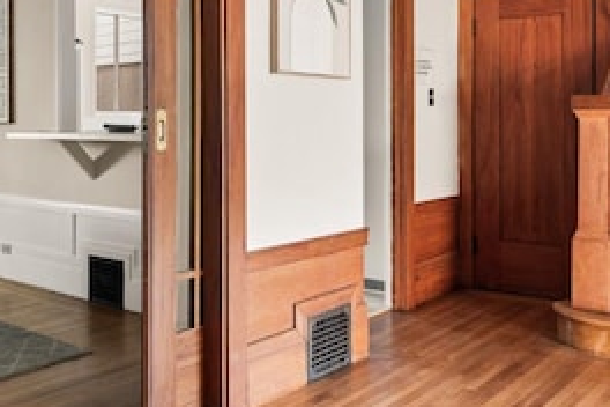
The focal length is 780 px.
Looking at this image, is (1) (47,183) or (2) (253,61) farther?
(1) (47,183)

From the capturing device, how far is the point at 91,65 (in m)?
5.28

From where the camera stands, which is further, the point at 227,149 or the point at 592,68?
the point at 592,68

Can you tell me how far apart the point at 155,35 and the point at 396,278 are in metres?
2.67

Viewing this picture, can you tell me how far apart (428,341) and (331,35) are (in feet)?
5.69

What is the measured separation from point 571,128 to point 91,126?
3.14 metres

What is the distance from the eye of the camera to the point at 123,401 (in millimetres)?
3331

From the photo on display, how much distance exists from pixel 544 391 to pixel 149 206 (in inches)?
74.5

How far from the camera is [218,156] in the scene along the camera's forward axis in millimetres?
3036

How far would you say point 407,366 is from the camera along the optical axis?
3.88 metres

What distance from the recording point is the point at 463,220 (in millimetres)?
5519

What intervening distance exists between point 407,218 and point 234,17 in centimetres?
232

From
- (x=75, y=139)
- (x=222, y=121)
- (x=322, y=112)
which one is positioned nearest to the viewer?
(x=222, y=121)

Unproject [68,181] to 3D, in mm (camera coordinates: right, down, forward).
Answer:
(-1626, -152, 5221)

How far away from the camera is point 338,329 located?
3.80 metres

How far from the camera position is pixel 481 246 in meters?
5.48

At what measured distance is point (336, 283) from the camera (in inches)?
149

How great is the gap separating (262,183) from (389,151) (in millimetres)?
1937

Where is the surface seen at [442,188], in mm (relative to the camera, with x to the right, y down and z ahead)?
(896, -113, 5353)

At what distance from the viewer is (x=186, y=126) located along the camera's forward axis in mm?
3057

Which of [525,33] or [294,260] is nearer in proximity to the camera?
[294,260]

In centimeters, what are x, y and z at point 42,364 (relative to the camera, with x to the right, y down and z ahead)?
(-128, 78, 377)

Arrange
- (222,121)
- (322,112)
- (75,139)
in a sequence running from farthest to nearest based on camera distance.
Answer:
(75,139) > (322,112) > (222,121)
